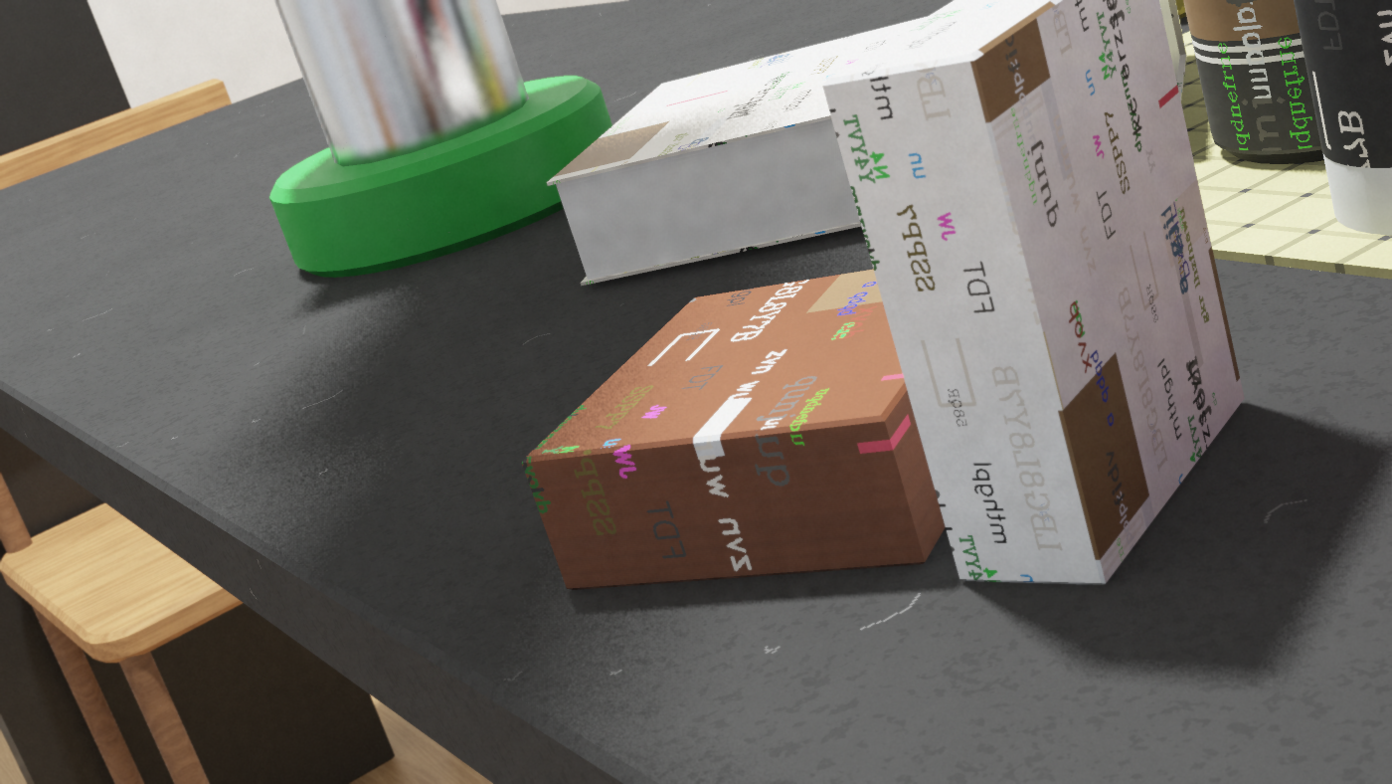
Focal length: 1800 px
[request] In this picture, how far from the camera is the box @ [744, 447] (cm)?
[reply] 31.1 cm
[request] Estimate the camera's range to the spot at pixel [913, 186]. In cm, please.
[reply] 26.8 cm
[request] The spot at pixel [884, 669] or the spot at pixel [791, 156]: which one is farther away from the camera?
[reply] The spot at pixel [791, 156]
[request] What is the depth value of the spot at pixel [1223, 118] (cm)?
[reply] 45.3 cm
